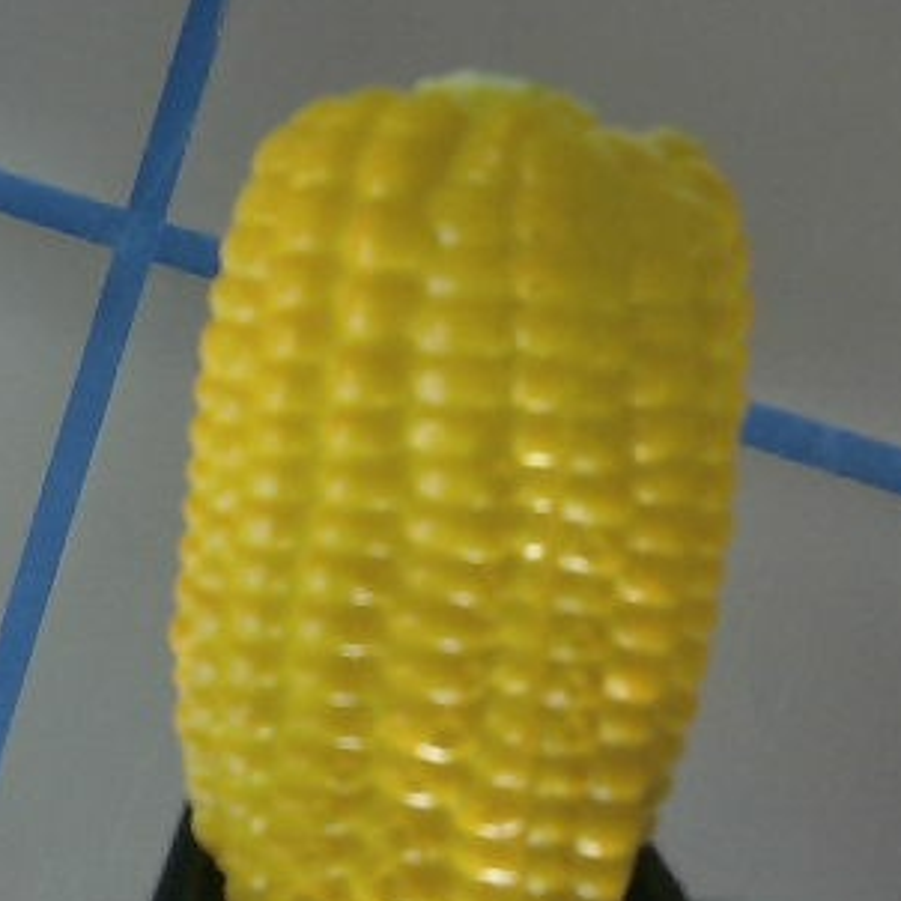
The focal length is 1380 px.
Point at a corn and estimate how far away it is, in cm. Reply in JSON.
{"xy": [472, 404], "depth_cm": 11.1}
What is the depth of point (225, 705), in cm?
12.0
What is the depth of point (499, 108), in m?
0.121
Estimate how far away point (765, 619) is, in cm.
30.1
